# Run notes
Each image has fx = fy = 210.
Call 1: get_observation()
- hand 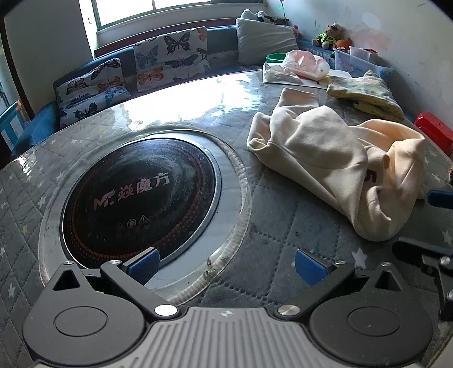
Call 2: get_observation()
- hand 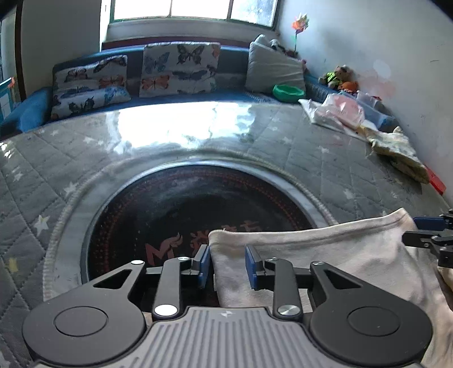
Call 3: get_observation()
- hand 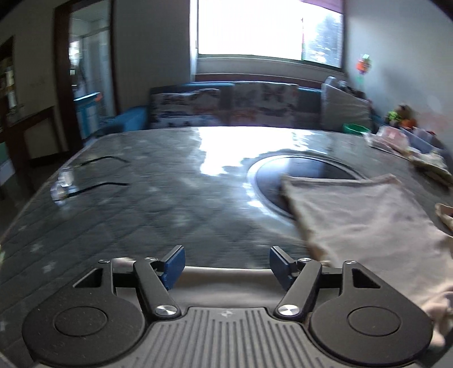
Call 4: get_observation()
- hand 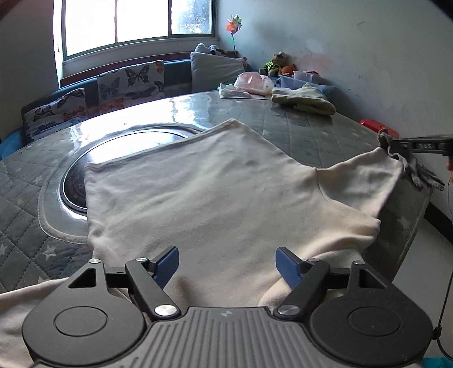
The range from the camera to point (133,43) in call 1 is 142.9 centimetres.
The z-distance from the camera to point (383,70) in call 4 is 103.5 centimetres.
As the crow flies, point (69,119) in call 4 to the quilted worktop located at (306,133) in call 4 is 174.6 centimetres.
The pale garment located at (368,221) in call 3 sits 27.1 centimetres from the camera.
